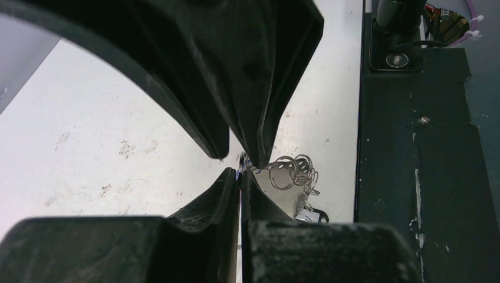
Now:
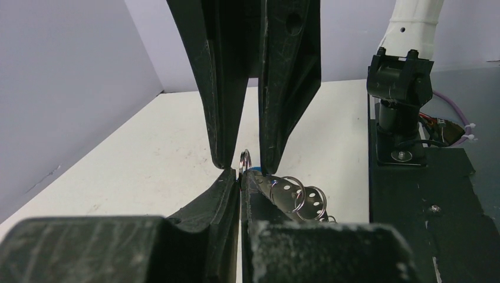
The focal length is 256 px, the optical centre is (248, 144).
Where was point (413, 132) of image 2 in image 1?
[413, 30]
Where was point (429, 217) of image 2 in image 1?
[417, 129]
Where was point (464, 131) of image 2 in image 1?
[469, 26]
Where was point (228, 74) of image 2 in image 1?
moved
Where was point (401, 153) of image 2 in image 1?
[397, 57]
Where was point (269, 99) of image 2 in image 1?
moved
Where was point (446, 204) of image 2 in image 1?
[436, 115]
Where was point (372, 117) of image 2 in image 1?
[368, 10]
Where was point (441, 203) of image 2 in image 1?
[431, 114]
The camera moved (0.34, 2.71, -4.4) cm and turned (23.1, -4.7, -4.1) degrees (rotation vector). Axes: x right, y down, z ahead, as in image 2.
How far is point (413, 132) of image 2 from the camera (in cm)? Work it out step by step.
Match in image 1: (413, 30)
Lens distortion: small
With the camera's turn undone = (413, 30) rotated by (-23.1, 4.7, 4.1) degrees = (433, 149)
Shift in x = 433 − 413 = 20 px
Pixels from centre = 433 − 248 = 185 px
Depth = (focal length × move right − pixels from centre × move ahead) ÷ shift = (256 × 0.34 − 185 × (-4.4)) ÷ 20 = (87.04 − (-814)) ÷ 20 = 901.04 ÷ 20 = 45.1 cm
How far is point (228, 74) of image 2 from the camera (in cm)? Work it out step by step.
Match in image 1: it moved, so can't triangulate
Depth by eye ≈ 14.4 cm
